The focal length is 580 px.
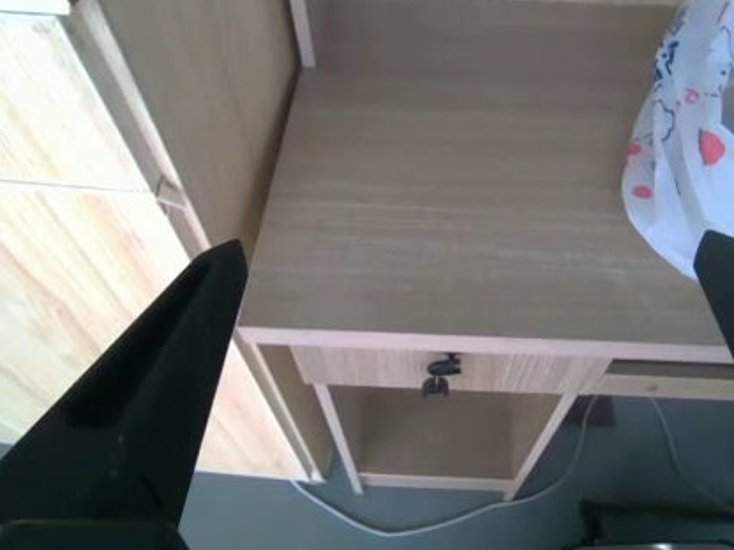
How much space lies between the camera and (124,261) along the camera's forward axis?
1.561 feet

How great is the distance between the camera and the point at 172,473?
9.8cm

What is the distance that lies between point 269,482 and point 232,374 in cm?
50.6

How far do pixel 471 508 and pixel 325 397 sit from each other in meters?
0.512

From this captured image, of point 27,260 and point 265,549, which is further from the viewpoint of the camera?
point 265,549

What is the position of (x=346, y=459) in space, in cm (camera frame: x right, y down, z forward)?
(-3.3, 27.1, 86.2)

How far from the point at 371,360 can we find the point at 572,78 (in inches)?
14.44

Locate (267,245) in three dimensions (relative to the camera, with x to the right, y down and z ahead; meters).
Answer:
(-0.086, -0.024, 0.505)

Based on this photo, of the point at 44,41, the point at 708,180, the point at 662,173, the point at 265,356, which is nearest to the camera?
the point at 44,41

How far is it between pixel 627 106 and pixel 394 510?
766 millimetres

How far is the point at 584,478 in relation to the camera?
1.034 meters

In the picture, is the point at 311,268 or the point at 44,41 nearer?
the point at 44,41

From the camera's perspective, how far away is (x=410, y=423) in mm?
1001

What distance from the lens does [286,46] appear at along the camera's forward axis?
0.600m

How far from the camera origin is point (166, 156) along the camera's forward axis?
0.391 m

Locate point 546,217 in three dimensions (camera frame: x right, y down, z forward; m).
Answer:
(0.154, -0.050, 0.505)

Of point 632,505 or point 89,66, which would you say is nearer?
point 89,66

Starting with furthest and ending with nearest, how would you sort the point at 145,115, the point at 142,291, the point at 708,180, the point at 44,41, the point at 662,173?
1. the point at 142,291
2. the point at 662,173
3. the point at 708,180
4. the point at 145,115
5. the point at 44,41

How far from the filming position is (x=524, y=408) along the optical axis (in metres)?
0.861

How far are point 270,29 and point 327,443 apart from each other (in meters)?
0.700

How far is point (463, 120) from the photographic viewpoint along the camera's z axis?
1.900 ft

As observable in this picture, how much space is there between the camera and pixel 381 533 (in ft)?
3.302

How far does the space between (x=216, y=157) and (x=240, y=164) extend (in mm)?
51
